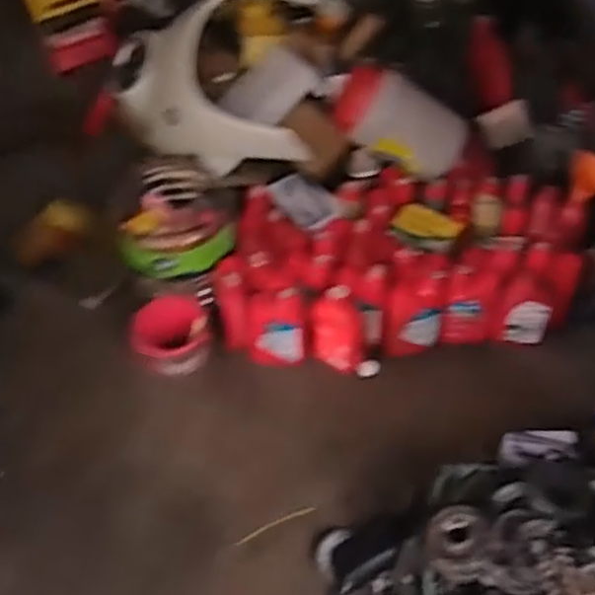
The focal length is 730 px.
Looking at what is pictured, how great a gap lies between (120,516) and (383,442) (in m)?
0.519

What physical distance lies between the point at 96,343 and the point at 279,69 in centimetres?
77.1

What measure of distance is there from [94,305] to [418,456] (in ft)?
2.617

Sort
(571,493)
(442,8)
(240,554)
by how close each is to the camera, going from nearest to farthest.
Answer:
(571,493) → (240,554) → (442,8)

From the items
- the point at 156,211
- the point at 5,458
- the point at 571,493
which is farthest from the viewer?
the point at 156,211

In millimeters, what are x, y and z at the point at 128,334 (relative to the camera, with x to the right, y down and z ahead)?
(-366, 82, 1611)

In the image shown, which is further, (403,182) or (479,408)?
(403,182)

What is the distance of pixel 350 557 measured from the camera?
1.345 metres

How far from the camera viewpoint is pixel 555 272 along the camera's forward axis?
63.83 inches

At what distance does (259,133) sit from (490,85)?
26.45 inches

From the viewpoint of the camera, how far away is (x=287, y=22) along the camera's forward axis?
1.846 m

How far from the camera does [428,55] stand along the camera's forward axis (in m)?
1.939

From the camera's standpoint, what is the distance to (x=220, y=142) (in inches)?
68.65

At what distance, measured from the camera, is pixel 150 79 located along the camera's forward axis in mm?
1924

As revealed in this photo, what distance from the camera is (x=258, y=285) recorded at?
5.114 ft

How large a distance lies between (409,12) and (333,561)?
4.383ft

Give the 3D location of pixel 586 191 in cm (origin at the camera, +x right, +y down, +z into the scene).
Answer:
(65.1, -23.6, 160.9)

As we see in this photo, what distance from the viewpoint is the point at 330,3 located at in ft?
6.009

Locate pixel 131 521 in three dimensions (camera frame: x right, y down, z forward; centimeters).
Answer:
(-30.6, 41.8, 135.4)

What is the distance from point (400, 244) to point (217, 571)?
2.522ft

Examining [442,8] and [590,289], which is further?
[442,8]

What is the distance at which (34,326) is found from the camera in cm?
167.4

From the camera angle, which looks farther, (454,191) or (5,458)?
(454,191)
